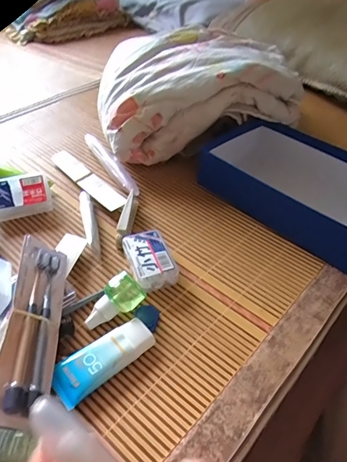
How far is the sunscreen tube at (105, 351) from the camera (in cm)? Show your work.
Endpoints: (56, 393), (159, 312)
True span ≈ 14.9 cm
Span in pixels = sqrt((159 - 56)^2 + (393 - 312)^2) = 131 px
Focal length ≈ 370 px
Depth = focal length * true span / span in pixels = 370 * 14.9 / 131 = 42.1 cm
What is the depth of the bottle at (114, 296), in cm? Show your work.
Endpoints: (87, 328), (135, 281)
True span ≈ 8.3 cm
Span in pixels = sqrt((135 - 87)^2 + (328 - 281)^2) = 67 px
Depth = focal length * true span / span in pixels = 370 * 8.3 / 67 = 45.8 cm
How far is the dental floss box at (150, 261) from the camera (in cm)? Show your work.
Endpoints: (138, 232), (160, 289)
True span ≈ 8.3 cm
Span in pixels = sqrt((160 - 138)^2 + (289 - 232)^2) = 61 px
Depth = focal length * true span / span in pixels = 370 * 8.3 / 61 = 50.3 cm
